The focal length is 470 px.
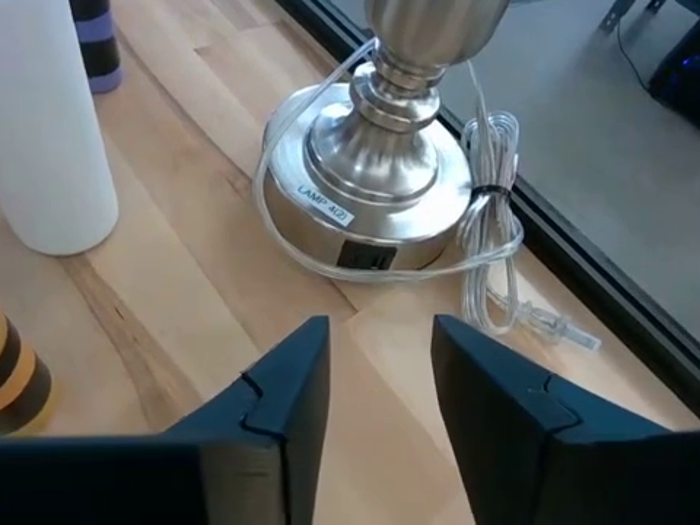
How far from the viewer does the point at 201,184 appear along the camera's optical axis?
0.912 ft

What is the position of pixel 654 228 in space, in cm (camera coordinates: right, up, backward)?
(108.3, 12.2, -168.6)

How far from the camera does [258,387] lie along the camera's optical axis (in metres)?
0.07

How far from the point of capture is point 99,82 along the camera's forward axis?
0.29m

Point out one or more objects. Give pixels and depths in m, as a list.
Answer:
- white bottle (28, 131): 0.171 m

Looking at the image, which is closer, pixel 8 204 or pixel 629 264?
pixel 8 204

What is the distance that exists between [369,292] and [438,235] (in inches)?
1.91

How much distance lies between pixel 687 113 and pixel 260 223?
251.6 centimetres

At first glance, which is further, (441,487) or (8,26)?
(441,487)

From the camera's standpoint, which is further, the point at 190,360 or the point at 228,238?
the point at 228,238

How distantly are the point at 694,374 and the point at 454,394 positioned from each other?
0.817 ft

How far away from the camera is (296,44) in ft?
1.22

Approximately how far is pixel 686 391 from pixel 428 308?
0.16m

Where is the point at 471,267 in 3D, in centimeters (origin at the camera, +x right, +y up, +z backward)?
(6.4, -0.3, -25.2)

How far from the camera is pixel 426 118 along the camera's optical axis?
23.5 centimetres

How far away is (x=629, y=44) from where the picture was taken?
7.994 ft

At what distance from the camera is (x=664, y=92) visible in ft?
7.10

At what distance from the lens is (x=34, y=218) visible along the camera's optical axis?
21.0 centimetres
